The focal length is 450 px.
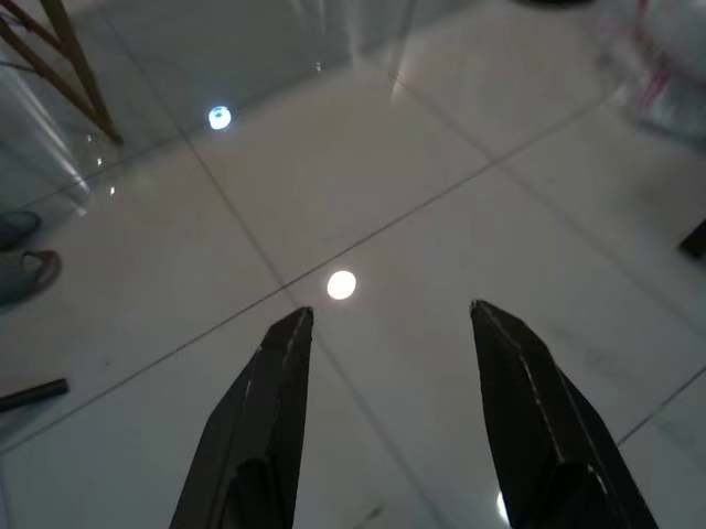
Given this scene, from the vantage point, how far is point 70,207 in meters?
1.053

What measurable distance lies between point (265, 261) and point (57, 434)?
476 millimetres

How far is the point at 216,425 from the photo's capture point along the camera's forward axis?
73mm

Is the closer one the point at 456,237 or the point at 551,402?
the point at 551,402

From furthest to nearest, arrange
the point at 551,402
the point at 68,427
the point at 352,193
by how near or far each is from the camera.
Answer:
the point at 352,193 → the point at 68,427 → the point at 551,402

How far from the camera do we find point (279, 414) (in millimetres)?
74

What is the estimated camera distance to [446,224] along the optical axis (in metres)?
0.936

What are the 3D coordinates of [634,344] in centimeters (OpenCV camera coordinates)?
(49.8, 15.0, 80.6)

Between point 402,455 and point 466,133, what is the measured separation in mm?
742

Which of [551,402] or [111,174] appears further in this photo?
[111,174]

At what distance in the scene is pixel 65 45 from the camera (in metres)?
1.075

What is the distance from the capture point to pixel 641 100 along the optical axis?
1020mm

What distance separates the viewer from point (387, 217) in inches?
37.79

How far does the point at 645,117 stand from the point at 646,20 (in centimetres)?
20.4

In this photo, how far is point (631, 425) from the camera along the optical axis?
739 millimetres

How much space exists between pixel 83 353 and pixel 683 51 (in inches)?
52.14

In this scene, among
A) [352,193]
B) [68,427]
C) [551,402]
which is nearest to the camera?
[551,402]

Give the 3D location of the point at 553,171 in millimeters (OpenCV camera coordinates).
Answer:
(432, -199, 993)

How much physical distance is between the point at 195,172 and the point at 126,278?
1.020 feet

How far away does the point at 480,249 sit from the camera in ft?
2.940

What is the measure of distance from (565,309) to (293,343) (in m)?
0.842

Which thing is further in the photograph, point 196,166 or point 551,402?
point 196,166

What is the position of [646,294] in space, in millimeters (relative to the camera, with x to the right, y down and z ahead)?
(543, 63, 842)
